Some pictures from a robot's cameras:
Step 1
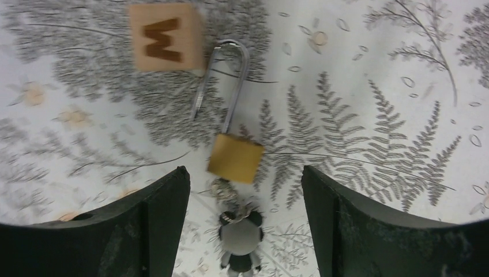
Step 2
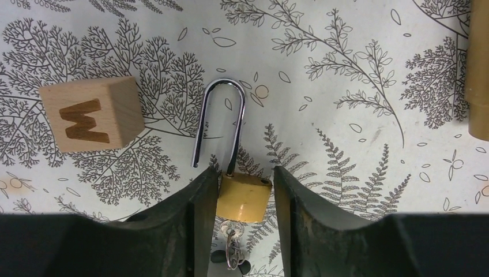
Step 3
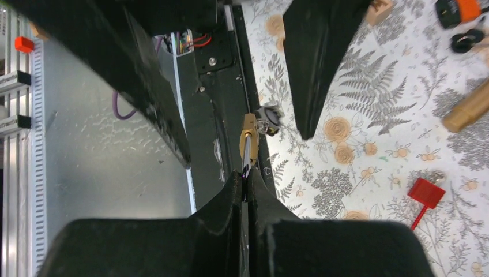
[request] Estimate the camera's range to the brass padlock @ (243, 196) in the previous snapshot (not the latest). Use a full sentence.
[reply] The estimated depth of the brass padlock @ (243, 196) in the previous snapshot (not the latest) from the camera is 141 millimeters.
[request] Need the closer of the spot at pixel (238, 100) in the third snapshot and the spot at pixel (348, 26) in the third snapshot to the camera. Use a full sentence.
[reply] Comparing the spot at pixel (238, 100) in the third snapshot with the spot at pixel (348, 26) in the third snapshot, the nearer to the camera is the spot at pixel (348, 26) in the third snapshot.
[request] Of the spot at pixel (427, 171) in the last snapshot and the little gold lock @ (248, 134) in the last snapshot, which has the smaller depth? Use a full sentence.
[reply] Of the little gold lock @ (248, 134) in the last snapshot and the spot at pixel (427, 171) in the last snapshot, the one nearer the lens is the little gold lock @ (248, 134) in the last snapshot.
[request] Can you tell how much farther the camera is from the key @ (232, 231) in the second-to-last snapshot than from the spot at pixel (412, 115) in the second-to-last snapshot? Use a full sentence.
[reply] The depth of the key @ (232, 231) in the second-to-last snapshot minus the depth of the spot at pixel (412, 115) in the second-to-last snapshot comes out to 22 millimeters.
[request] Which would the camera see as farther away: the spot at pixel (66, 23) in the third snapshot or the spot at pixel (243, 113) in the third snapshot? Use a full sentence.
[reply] Checking the spot at pixel (66, 23) in the third snapshot against the spot at pixel (243, 113) in the third snapshot, the farther from the camera turns out to be the spot at pixel (243, 113) in the third snapshot.
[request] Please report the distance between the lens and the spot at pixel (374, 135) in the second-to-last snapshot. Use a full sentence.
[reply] From the lens, the spot at pixel (374, 135) in the second-to-last snapshot is about 146 millimeters away.
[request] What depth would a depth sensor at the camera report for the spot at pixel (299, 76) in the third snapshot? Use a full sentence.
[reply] From the lens, the spot at pixel (299, 76) in the third snapshot is about 136 millimeters away.
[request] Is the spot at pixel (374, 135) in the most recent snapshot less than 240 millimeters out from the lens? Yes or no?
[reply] No
